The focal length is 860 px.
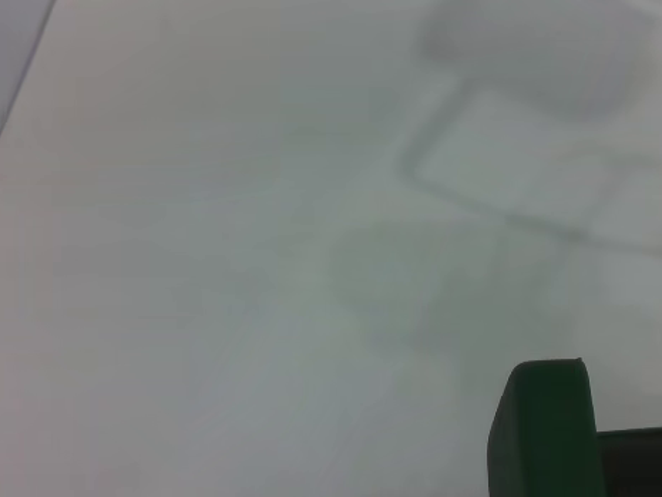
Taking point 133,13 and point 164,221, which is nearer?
point 164,221

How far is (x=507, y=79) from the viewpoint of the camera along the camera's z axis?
15.63 inches

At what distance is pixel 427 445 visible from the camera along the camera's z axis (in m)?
0.319

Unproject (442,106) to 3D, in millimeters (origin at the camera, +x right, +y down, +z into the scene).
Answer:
(51, -65, 401)

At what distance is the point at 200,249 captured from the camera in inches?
15.76

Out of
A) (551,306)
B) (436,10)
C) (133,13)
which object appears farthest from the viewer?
(133,13)

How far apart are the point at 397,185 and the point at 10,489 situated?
208mm

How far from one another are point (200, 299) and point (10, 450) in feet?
0.334

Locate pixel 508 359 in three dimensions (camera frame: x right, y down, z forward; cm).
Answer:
(6.8, 4.2, 32.7)

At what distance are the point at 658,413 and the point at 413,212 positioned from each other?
0.132m

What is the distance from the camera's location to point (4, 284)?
42.5 centimetres

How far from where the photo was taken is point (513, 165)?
37.2cm

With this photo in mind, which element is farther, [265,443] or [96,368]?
[96,368]

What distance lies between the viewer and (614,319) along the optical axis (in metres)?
0.322

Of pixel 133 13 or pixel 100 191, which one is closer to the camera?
pixel 100 191

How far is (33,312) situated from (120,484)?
10.4cm

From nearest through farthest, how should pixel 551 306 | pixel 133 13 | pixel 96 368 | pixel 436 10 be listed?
pixel 551 306 → pixel 96 368 → pixel 436 10 → pixel 133 13

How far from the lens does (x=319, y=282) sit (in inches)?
14.61

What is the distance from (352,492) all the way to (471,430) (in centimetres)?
5.0

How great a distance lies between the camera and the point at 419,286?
35.5 centimetres

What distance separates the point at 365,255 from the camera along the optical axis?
1.218 ft

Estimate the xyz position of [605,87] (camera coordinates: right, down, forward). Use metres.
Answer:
(0.119, -0.070, 0.378)

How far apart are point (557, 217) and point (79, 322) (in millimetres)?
217
